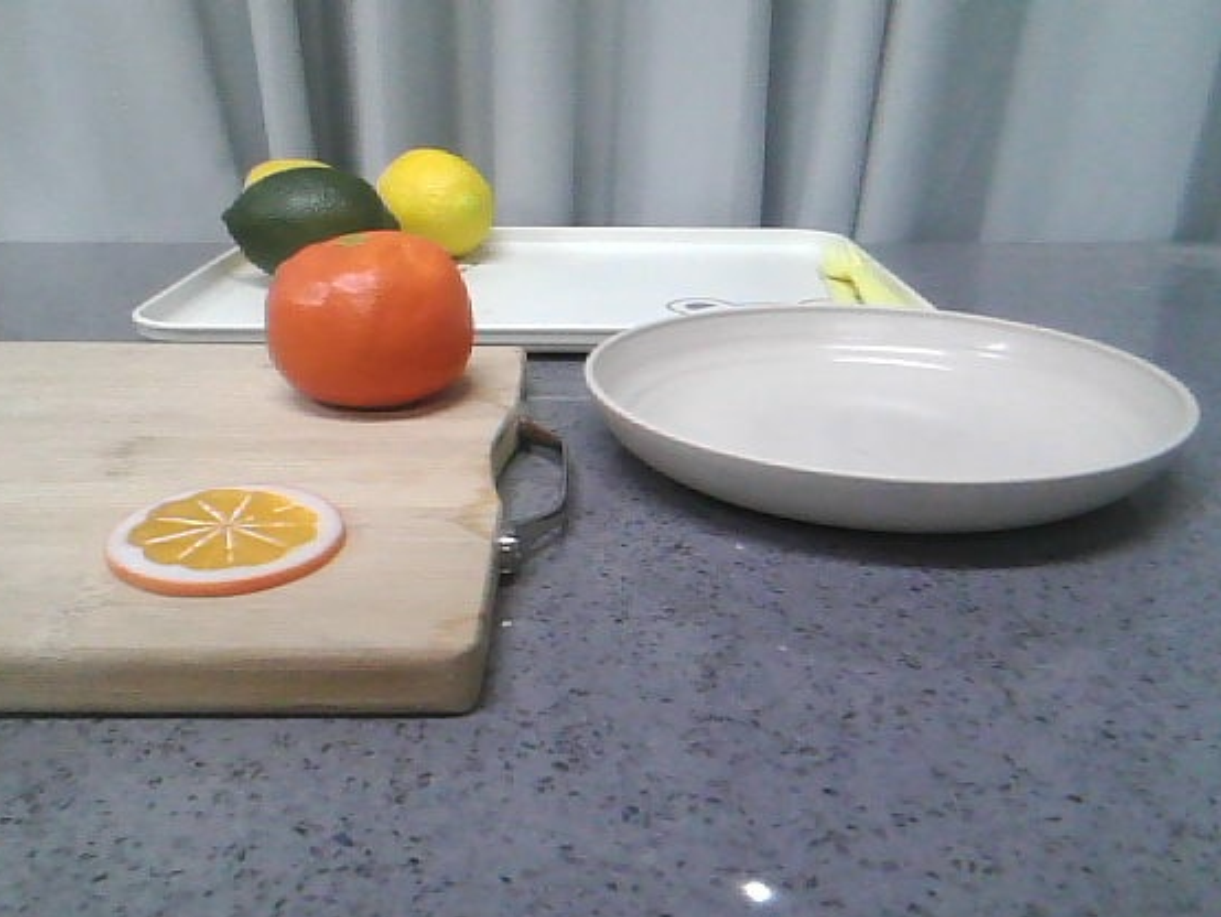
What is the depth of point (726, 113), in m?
0.723
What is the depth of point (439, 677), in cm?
23.1
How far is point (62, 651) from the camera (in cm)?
23.1
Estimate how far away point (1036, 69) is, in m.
0.780
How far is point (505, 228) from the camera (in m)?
0.736
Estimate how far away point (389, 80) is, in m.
0.732
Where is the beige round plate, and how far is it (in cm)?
(1023, 413), 40.6 cm
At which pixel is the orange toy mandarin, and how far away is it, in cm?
(360, 318), 34.3 cm
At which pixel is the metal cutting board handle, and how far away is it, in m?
(519, 433), 0.378 m
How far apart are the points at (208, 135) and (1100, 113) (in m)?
0.618
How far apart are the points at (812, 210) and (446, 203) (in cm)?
26.5
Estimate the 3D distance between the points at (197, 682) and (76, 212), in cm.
64.5
